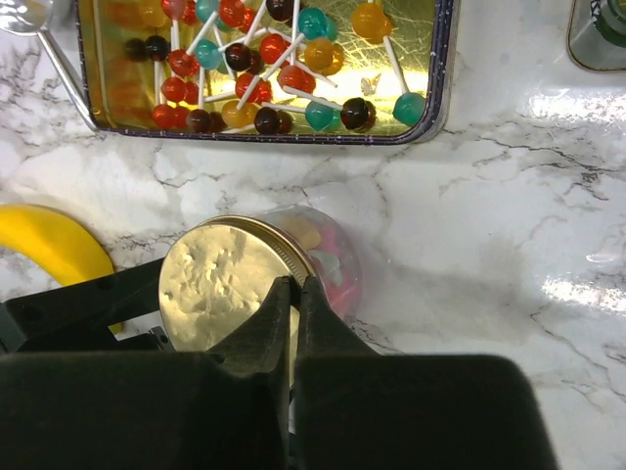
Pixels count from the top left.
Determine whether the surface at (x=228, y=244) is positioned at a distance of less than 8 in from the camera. yes
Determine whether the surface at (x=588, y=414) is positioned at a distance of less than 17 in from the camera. yes
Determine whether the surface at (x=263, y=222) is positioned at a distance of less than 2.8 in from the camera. no
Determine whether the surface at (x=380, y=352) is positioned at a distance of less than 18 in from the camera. yes
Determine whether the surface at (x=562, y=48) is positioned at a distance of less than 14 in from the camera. yes
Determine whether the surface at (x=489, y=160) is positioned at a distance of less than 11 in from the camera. yes
